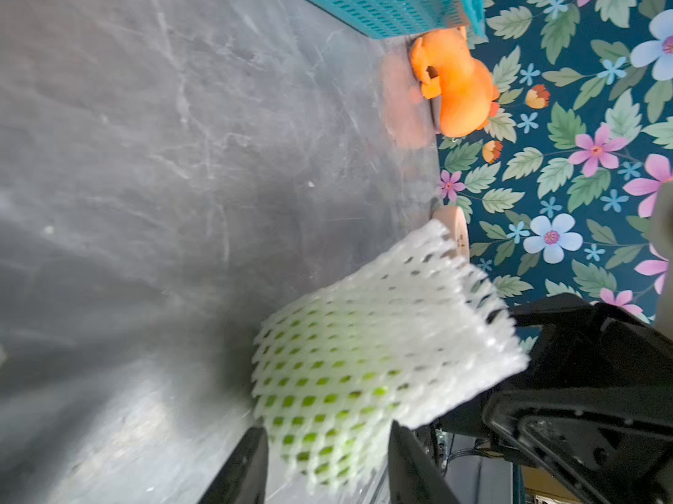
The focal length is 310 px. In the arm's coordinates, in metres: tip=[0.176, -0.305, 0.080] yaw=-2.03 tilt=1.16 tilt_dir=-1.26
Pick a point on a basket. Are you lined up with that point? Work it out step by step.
Basket: pixel (386, 14)
Spot straight below the gripper: (194, 416)
Gap right in the image ≈ 0.108 m
Gap up in the image ≈ 0.275 m
Image right, in the arm's axes = (cos(yaw), sin(yaw)) = (cos(-2.03), sin(-2.03)) = (-0.443, -0.896)
Image up, in the arm's axes = (-sin(yaw), cos(yaw)) = (0.896, -0.443)
Move = gap right * image right + gap up * image up = 0.108 * (-0.443, -0.896) + 0.275 * (0.896, -0.443) = (0.199, -0.219) m
Target = tip + move = (0.176, -0.305) + (0.199, -0.219) = (0.375, -0.524) m
Length of the move = sqrt(0.199^2 + (-0.219)^2) = 0.296 m
Lined up (within 0.02 m)? 0.296 >= 0.02, so no
